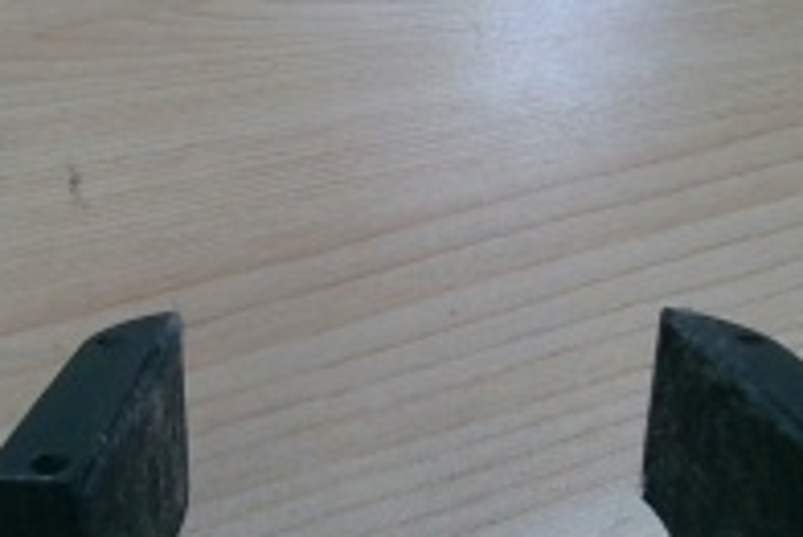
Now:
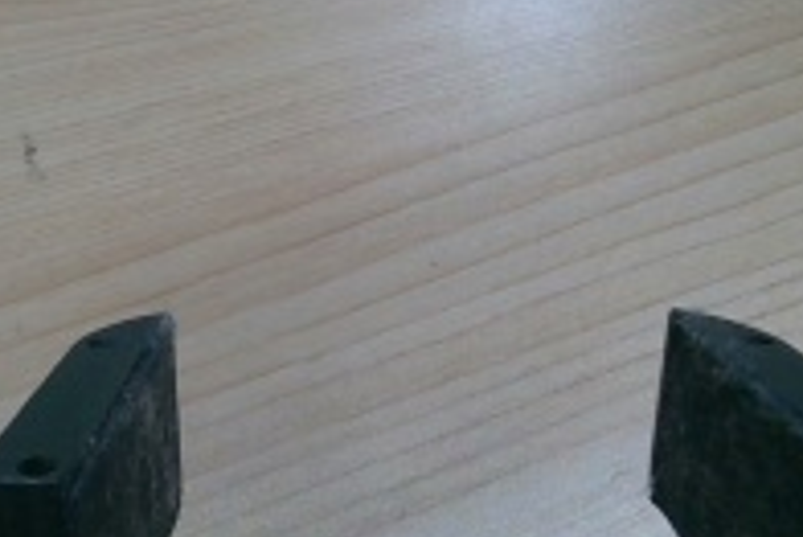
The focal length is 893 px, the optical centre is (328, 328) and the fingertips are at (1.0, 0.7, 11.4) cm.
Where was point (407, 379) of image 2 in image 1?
[423, 420]
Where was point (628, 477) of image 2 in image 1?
[629, 525]
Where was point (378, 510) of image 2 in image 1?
out of view
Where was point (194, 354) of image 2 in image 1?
[222, 383]
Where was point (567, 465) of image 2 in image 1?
[572, 509]
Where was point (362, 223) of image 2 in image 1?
[387, 270]
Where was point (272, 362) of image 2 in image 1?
[296, 395]
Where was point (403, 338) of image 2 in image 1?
[421, 380]
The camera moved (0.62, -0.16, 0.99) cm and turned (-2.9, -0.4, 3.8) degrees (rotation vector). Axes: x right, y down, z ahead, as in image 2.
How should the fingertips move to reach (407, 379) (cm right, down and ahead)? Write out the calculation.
Match in image 1: (423, 420)
Lens distortion: small
Corrected for the turn = (423, 420) rotated by (2.9, 0.4, -3.8) degrees = (433, 368)
Parallax in x = 433 - 407 = 26 px
Pixels from centre = 433 - 328 = 105 px
Depth = (focal length * move right - pixels from centre * move ahead) / parallax = (893 * 0.62 - 105 * 0.99) / 26 = (553.66 - 103.95) / 26 = 449.71 / 26 = 17.3 cm
Right of the camera = (x - centre x) * depth / focal length = (407 - 328) * 17.3 / 893 = 1.5 cm
Down from the camera = (y - centre y) * depth / focal length = (379 - 328) * 17.3 / 893 = 1.0 cm
From the fingertips = (right, down, depth) - fingertips = (1.5, 1.0, 17.3) - (1.0, 0.7, 11.4) = (0.5, 0.3, 5.9) cm
Is that point where the fingertips would close? no
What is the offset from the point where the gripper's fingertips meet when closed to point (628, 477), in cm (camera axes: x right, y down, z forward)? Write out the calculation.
Match in image 1: (629, 525)
Lens distortion: small, but the parallax is too slight for a reliable depth
Estimated depth: about 15.6 cm
Right of the camera = (x - centre x) * depth / focal length = (628 - 328) * 15.6 / 893 = 5.2 cm
Down from the camera = (y - centre y) * depth / focal length = (477 - 328) * 15.6 / 893 = 2.6 cm
From the fingertips = (right, down, depth) - fingertips = (5.2, 2.6, 15.6) - (1.0, 0.7, 11.4) = (4.2, 1.9, 4.2) cm
Is that point where the fingertips would close? no
